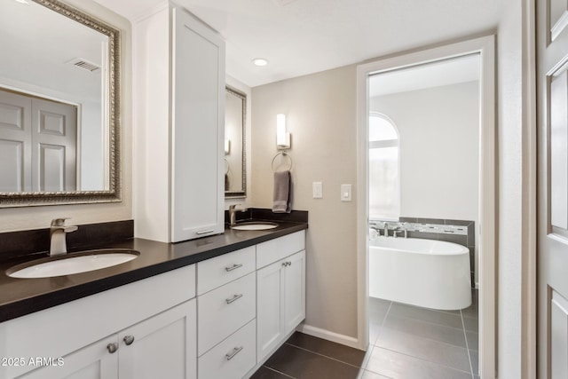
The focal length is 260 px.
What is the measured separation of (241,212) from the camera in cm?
238

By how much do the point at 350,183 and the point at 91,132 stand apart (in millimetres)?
1682

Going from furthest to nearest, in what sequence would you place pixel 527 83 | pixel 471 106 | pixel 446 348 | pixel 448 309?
pixel 471 106, pixel 448 309, pixel 446 348, pixel 527 83

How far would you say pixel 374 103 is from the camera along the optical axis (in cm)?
361

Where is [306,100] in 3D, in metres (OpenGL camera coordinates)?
(0.19, 0.75, -2.23)

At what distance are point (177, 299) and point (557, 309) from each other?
4.52ft

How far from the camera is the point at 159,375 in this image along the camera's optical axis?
1.05 meters

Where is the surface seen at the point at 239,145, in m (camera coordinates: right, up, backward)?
(-0.40, 0.40, -2.36)

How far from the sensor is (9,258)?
1.09 m

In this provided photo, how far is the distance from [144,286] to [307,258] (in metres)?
1.46

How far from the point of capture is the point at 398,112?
3459 mm

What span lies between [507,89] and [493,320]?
134 cm

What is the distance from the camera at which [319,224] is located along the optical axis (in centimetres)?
218

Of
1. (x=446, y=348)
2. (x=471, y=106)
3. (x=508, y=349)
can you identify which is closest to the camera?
(x=508, y=349)

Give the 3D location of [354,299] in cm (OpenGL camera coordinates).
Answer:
(54, -85, -203)

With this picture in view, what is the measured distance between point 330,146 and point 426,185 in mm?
1834

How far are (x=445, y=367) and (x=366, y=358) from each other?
0.50 metres

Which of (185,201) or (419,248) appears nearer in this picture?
(185,201)

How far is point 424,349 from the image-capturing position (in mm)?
1946

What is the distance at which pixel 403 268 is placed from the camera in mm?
2748

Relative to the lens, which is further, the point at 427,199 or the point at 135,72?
the point at 427,199

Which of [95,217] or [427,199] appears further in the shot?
[427,199]

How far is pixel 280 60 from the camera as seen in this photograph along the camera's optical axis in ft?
6.58
